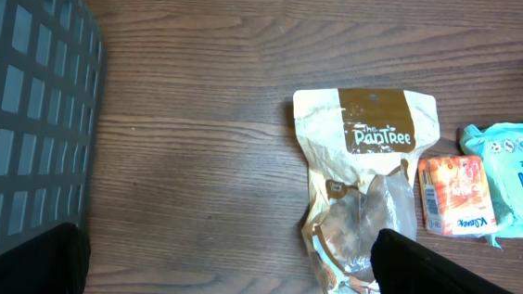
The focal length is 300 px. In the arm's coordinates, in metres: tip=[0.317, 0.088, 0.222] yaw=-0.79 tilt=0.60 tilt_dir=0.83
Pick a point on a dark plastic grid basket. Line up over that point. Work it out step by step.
Dark plastic grid basket: pixel (19, 55)
Spot straight below the gripper: (232, 197)
Gap right in the image ≈ -0.124 m
Gap up in the image ≈ 0.091 m
Image right, in the arm's axes = (cos(yaw), sin(yaw)) = (cos(-0.79), sin(-0.79)) = (0.704, -0.710)
Image up, in the arm's axes = (-sin(yaw), cos(yaw)) = (0.710, 0.704)
Move = gap right × image right + gap up × image up = -0.124 × (0.704, -0.710) + 0.091 × (0.710, 0.704) = (-0.023, 0.152) m
Target = tip + move = (0.317, 0.088) + (-0.023, 0.152) = (0.294, 0.240) m
Length of the move = √((-0.023)² + 0.152²) = 0.154 m
Lined up to begin with (within 0.02 m)? 0.154 ≥ 0.02, so no
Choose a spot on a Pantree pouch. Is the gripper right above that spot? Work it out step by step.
Pantree pouch: pixel (367, 129)
Spot straight below the gripper: (232, 197)
Gap right in the image ≈ 0.127 m
Gap up in the image ≈ 0.067 m
Image right, in the arm's axes = (cos(yaw), sin(yaw)) = (cos(-0.79), sin(-0.79)) = (0.704, -0.710)
Image up, in the arm's axes = (-sin(yaw), cos(yaw)) = (0.710, 0.704)
Move = gap right × image right + gap up × image up = 0.127 × (0.704, -0.710) + 0.067 × (0.710, 0.704) = (0.137, -0.043) m
Target = tip + move = (0.317, 0.088) + (0.137, -0.043) = (0.454, 0.045) m
Length of the move = √(0.137² + (-0.043)²) = 0.144 m
Lined up (within 0.02 m)? 0.144 ≥ 0.02, so no
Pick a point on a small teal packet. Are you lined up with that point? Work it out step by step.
Small teal packet: pixel (495, 144)
Spot straight below the gripper: (232, 197)
Gap right in the image ≈ 0.265 m
Gap up in the image ≈ 0.057 m
Image right, in the arm's axes = (cos(yaw), sin(yaw)) = (cos(-0.79), sin(-0.79)) = (0.704, -0.710)
Image up, in the arm's axes = (-sin(yaw), cos(yaw)) = (0.710, 0.704)
Move = gap right × image right + gap up × image up = 0.265 × (0.704, -0.710) + 0.057 × (0.710, 0.704) = (0.227, -0.148) m
Target = tip + move = (0.317, 0.088) + (0.227, -0.148) = (0.544, -0.060) m
Length of the move = √(0.227² + (-0.148)²) = 0.271 m
Lined up (within 0.02 m)? 0.271 ≥ 0.02, so no
